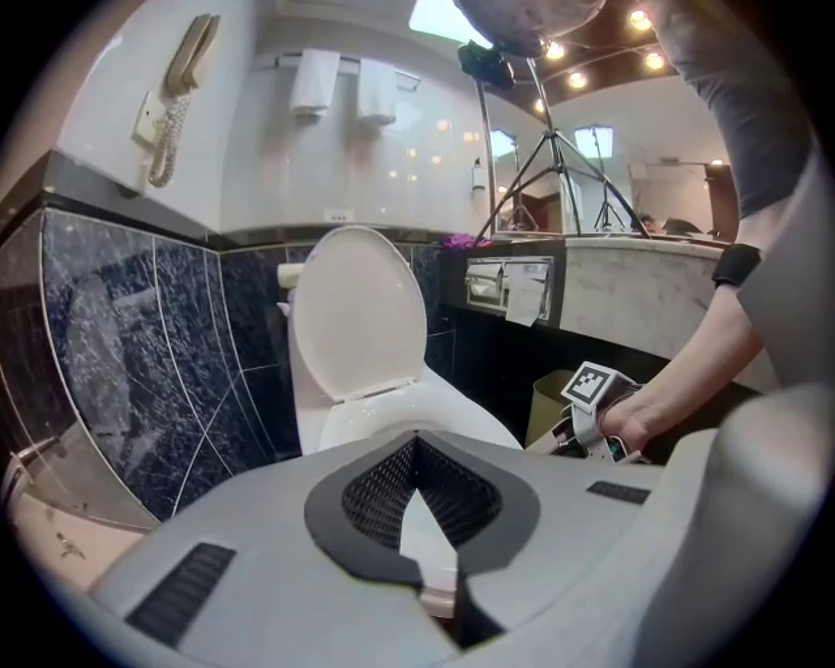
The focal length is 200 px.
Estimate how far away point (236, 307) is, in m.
0.524
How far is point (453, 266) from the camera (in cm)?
75.4
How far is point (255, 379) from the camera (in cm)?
60.1
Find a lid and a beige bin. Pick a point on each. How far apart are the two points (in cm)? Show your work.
Lid: at (358, 324), depth ≈ 50.2 cm
Beige bin: at (546, 405), depth ≈ 58.0 cm
Gap across the image ≈ 65.8 cm
Depth gap = 58.0 - 50.2 = 7.8 cm
Straight-line distance = √(gap across the image² + depth gap²) = √(65.8² + 7.8²) = 66.3 cm
